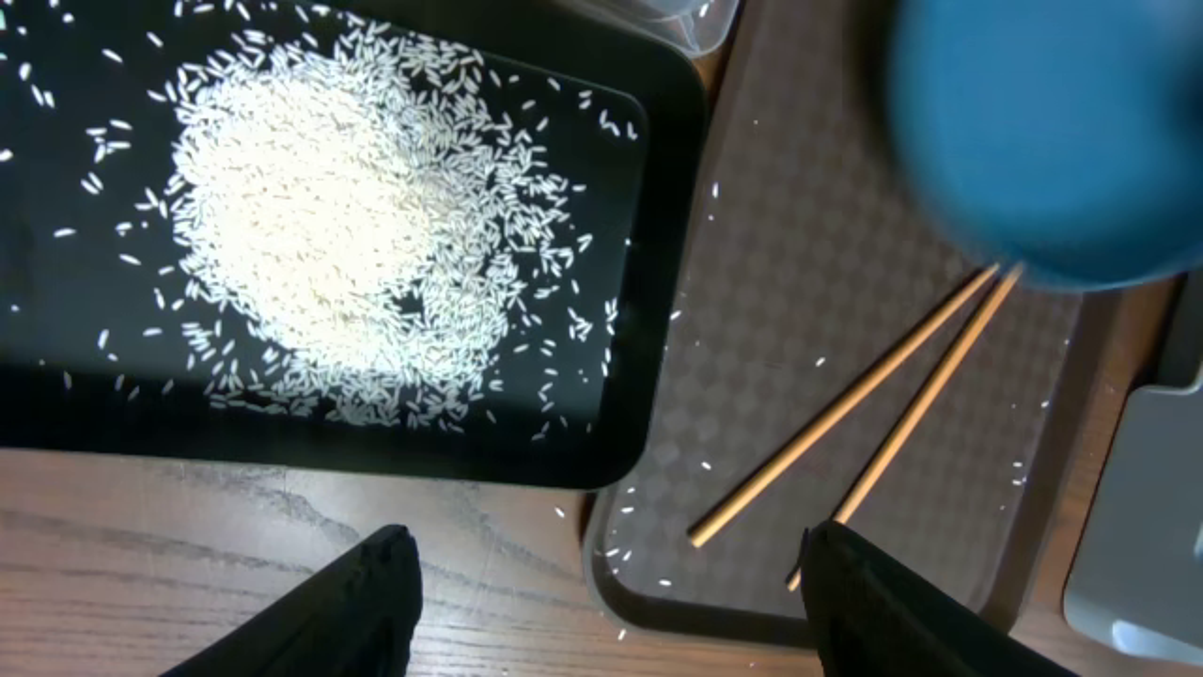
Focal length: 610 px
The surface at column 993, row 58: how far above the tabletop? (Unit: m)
The surface at column 993, row 58 is 0.016 metres above the tabletop.
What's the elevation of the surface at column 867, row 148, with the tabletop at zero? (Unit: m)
The surface at column 867, row 148 is 0.000 metres above the tabletop.
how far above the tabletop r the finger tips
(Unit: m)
The fingertips are 0.193 metres off the tabletop.
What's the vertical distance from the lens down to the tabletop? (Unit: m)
The lens's height over the tabletop is 0.279 metres.
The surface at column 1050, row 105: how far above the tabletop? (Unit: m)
Relative to the tabletop, the height of the surface at column 1050, row 105 is 0.023 metres.
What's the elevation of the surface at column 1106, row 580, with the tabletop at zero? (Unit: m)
Measured up from the tabletop, the surface at column 1106, row 580 is at 0.022 metres.
